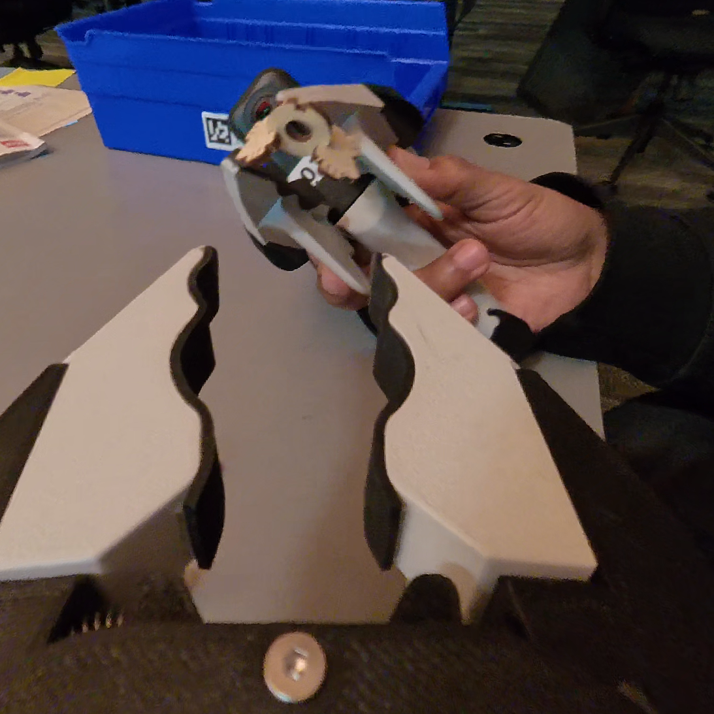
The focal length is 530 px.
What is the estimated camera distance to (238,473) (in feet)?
0.709

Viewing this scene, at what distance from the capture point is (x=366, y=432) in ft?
0.776

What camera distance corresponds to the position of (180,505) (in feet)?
0.227

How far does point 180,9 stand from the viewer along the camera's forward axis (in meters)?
0.508

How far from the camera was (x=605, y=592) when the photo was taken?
67 millimetres

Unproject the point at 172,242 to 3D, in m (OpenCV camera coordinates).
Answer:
(-0.129, -0.080, 0.342)

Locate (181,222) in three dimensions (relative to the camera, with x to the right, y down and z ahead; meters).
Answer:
(-0.130, -0.099, 0.362)

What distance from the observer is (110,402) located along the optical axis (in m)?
0.082

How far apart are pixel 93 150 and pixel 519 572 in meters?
0.516

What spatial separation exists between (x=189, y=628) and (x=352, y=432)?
0.598ft

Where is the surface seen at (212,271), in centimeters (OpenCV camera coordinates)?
(-3.6, -2.2, 12.4)

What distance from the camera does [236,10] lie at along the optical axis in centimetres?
52.1

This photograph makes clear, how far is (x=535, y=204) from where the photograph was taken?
0.235m

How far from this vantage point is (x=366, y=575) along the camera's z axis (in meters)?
0.191
